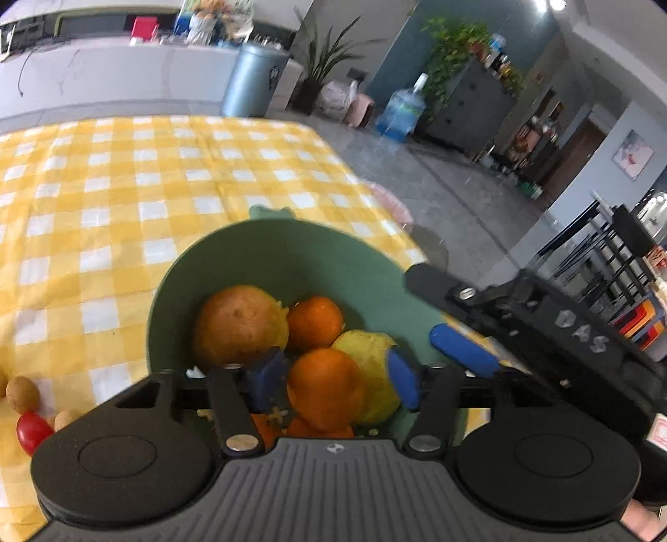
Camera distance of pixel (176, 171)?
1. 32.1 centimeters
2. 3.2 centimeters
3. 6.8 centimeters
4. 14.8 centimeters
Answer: 1.
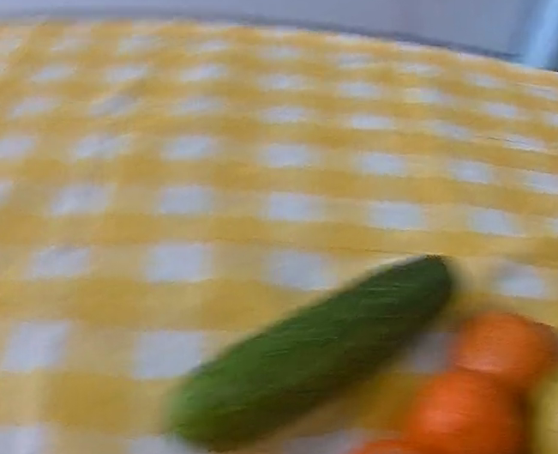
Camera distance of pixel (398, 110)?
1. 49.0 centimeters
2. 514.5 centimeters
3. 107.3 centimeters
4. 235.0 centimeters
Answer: 1.
